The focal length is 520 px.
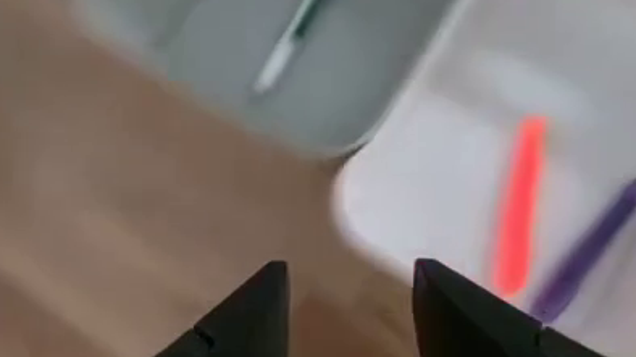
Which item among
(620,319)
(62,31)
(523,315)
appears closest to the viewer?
(523,315)

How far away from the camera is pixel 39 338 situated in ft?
0.873

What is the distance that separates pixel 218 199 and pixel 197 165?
2.2cm

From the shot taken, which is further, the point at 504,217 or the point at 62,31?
the point at 62,31

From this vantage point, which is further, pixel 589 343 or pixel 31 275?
pixel 31 275

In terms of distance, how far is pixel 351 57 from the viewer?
0.285 m

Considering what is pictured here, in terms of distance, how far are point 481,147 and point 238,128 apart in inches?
5.04

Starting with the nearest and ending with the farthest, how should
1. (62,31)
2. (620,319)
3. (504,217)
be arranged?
(620,319), (504,217), (62,31)

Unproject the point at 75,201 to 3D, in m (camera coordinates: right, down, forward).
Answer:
(-0.131, 0.012, 0.279)

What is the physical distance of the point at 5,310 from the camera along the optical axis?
0.884 feet

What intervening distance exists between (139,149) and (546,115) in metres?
0.215

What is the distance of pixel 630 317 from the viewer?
230 mm

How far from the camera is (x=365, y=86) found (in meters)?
0.281

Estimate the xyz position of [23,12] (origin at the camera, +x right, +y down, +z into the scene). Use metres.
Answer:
(-0.171, -0.097, 0.301)

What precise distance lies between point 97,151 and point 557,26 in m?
0.255

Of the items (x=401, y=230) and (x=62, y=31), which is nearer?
(x=401, y=230)

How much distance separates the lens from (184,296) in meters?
0.267

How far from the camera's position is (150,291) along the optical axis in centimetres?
26.8

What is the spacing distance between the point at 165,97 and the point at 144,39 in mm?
36

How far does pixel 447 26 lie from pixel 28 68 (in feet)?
0.756

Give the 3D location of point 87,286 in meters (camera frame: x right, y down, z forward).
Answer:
(-0.121, 0.057, 0.270)

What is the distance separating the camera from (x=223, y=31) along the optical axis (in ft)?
0.954

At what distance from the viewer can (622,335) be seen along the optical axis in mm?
231
